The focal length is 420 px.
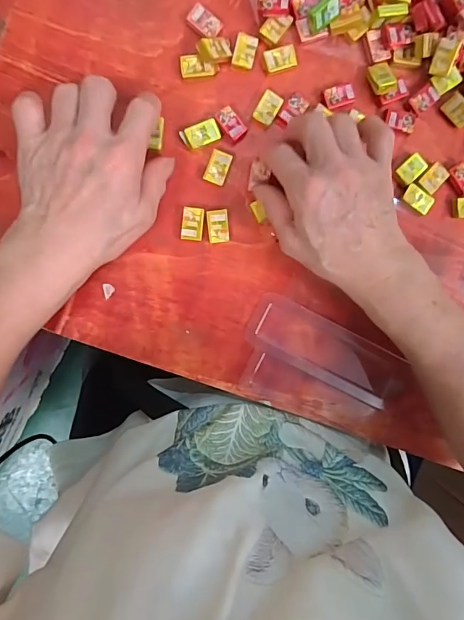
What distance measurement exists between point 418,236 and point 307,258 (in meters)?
0.133

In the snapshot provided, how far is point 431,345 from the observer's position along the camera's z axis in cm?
28.7

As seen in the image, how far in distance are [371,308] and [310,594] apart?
176mm

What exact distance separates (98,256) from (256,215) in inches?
5.23

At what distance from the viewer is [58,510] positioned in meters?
0.343

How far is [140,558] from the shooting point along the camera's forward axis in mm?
209

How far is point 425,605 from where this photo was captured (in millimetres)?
207

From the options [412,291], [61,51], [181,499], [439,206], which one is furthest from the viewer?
[439,206]

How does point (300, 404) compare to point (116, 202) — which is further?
point (300, 404)

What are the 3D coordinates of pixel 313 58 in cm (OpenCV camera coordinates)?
(6.7, -20.7, 34.7)

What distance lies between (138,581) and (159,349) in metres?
0.176

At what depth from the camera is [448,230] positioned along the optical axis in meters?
0.368

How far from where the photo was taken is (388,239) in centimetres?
29.3

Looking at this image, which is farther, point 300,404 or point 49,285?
point 300,404

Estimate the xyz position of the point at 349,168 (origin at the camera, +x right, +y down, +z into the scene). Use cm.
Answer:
(7.9, -9.5, 28.4)

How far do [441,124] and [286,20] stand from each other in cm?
15.7

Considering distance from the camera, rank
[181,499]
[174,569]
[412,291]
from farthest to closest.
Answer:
[412,291]
[181,499]
[174,569]

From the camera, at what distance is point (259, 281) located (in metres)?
0.353

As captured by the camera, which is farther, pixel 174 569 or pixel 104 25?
pixel 104 25

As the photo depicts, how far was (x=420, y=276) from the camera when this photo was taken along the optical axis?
11.56 inches

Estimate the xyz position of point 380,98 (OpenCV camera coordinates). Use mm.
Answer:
(123, -176, 351)

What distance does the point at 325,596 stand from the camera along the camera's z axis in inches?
8.28

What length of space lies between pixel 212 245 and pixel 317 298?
9.9 cm
